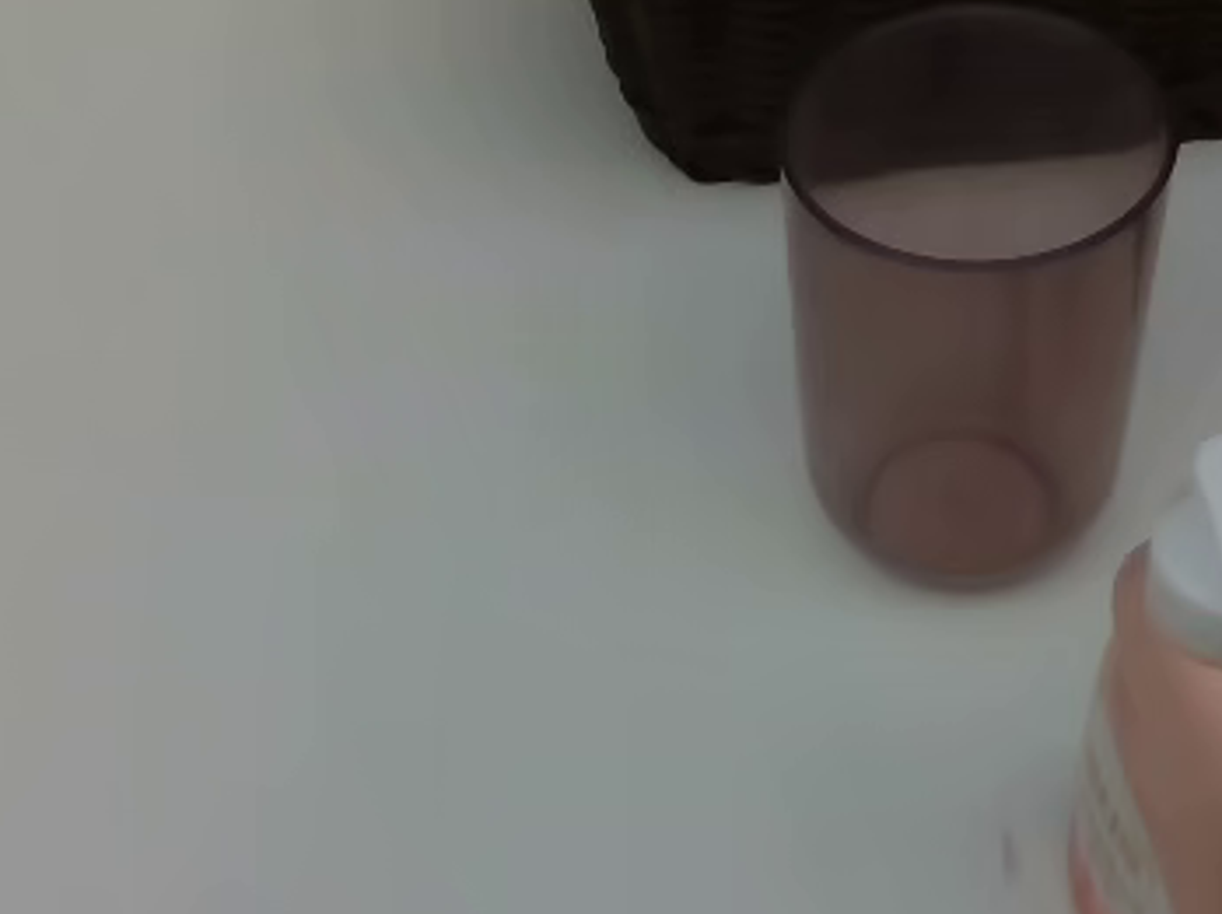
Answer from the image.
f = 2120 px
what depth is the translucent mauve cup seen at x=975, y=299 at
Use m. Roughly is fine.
Somewhere near 0.30 m.
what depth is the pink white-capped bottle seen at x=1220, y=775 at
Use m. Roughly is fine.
Somewhere near 0.26 m.
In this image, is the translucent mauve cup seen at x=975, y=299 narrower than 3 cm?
no
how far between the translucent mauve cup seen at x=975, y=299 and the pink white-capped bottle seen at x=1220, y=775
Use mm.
It's about 80 mm.
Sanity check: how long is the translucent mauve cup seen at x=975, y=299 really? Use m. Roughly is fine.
close to 0.09 m
